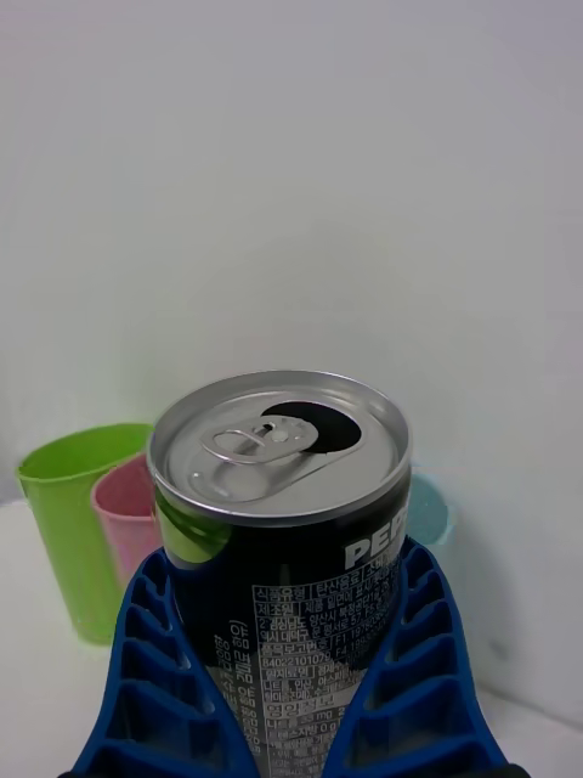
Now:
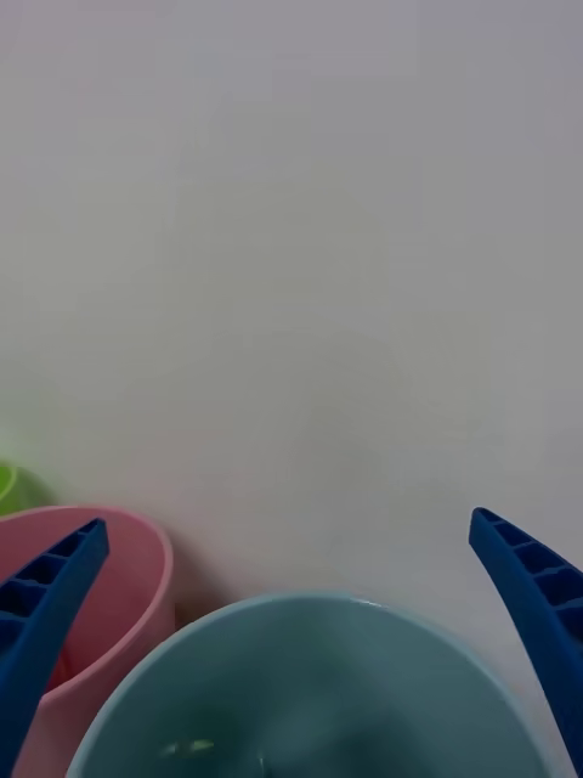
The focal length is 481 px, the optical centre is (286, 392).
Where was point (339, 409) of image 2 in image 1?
[353, 358]
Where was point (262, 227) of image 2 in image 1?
[303, 262]
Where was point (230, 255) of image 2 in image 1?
[287, 279]
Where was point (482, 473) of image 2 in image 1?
[430, 383]
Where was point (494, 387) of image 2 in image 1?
[429, 335]
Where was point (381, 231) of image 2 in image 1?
[365, 259]
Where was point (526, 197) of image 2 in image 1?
[430, 238]
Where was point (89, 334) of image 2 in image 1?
[203, 333]
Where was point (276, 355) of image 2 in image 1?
[316, 332]
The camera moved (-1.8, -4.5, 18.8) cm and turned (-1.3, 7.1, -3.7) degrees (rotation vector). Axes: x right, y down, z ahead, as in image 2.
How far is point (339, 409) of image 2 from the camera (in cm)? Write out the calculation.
In image 1: (353, 358)
Lens distortion: small
Without the rotation = (353, 358) rotated by (1.3, -7.1, 3.7) degrees = (295, 350)
Disparity in y = 350 − 409 = -59 px
Pixels from centre = 350 − 392 = -42 px
Depth = (focal length × move down − pixels from centre × move ahead) / disparity = (481 × (-4.5) − (-42) × 18.8) / (-59) = (-2164.5 − (-789.6)) / (-59) = -1374.9 / (-59) = 23.3 cm
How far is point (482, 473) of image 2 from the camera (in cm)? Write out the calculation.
In image 1: (430, 383)
Lens distortion: small
Without the rotation = (430, 383) rotated by (1.3, -7.1, 3.7) degrees = (368, 380)
Disparity in x = 368 − 482 = -114 px
Pixels from centre = 368 − 286 = 82 px
Depth = (focal length × move right − pixels from centre × move ahead) / disparity = (481 × (-1.8) − 82 × 18.8) / (-114) = (-865.8 − 1541.6) / (-114) = -2407.4 / (-114) = 21.1 cm
